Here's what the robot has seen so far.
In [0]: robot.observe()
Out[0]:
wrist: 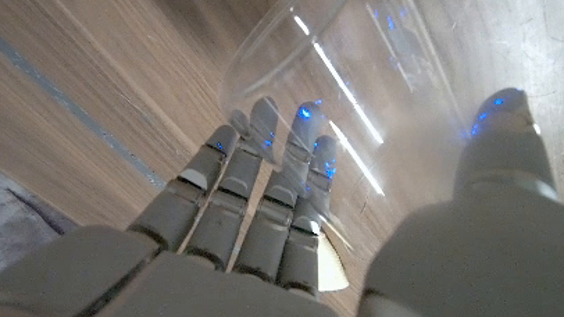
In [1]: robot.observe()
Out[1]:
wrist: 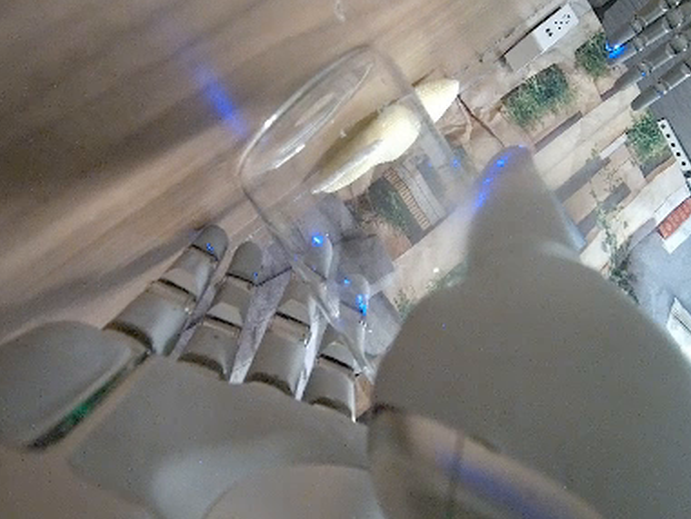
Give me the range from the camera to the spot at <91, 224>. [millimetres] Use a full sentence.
Along the camera's viewing axis, the spot at <91, 224> is 90 millimeters out.

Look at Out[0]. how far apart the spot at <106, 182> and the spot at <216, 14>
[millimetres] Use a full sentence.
The segment joining the spot at <106, 182> and the spot at <216, 14> has a length of 271 millimeters.

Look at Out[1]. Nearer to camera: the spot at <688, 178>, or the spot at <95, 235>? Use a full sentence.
From the camera's viewpoint, the closer of the spot at <688, 178> and the spot at <95, 235> is the spot at <95, 235>.

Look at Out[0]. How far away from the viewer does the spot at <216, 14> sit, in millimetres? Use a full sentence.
Seen from the camera, the spot at <216, 14> lies at a depth of 203 millimeters.

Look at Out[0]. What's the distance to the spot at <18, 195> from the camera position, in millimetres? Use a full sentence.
Measured from the camera, the spot at <18, 195> is 449 millimeters away.

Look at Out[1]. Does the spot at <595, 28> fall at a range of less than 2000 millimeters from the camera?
Yes.

